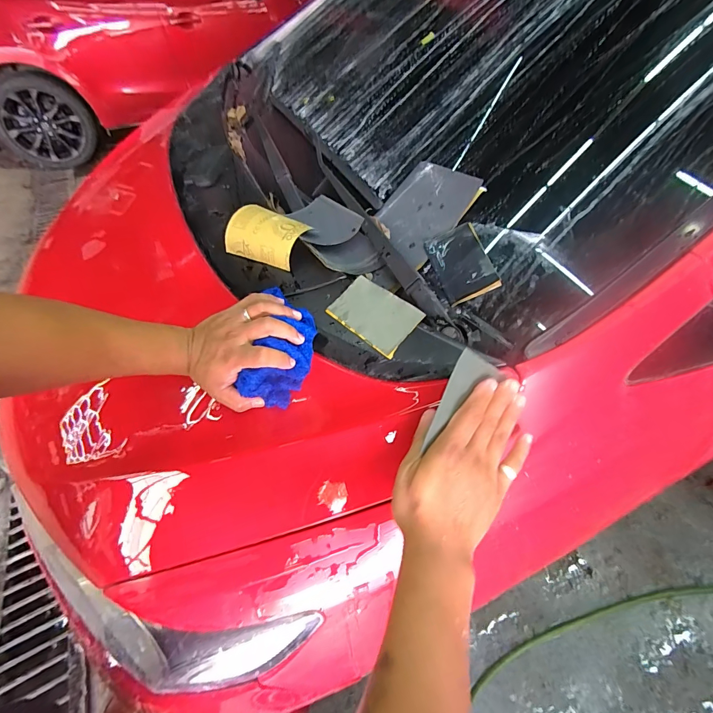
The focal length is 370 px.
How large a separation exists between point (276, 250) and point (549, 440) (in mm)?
438

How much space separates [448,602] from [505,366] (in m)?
0.228

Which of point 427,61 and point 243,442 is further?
point 427,61

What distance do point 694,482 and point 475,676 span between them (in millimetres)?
1027

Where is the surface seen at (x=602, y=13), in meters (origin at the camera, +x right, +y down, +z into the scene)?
(0.383, -0.534, 0.568)

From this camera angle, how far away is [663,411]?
1.516 ft

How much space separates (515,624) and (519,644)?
47 mm

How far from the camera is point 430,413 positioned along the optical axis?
1.203ft

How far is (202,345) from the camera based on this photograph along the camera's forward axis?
463mm

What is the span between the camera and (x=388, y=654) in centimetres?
27.2

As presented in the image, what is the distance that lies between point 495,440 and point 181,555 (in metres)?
0.386

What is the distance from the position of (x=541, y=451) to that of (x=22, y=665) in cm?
157.9

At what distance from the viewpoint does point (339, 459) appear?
16.73 inches

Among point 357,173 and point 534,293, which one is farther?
point 357,173

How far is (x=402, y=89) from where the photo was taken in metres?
0.715

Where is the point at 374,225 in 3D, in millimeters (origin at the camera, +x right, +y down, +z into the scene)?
(27, -203, 572)

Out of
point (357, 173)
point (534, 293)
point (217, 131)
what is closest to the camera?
point (534, 293)

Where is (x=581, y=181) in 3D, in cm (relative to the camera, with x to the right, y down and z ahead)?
(29.4, -22.9, 47.8)

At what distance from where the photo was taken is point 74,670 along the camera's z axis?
107.9 cm

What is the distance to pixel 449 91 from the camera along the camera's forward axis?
65.1cm

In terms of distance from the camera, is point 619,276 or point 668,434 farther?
point 668,434

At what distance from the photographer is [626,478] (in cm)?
50.6

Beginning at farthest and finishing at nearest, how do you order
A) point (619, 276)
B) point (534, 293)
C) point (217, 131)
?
point (217, 131), point (534, 293), point (619, 276)
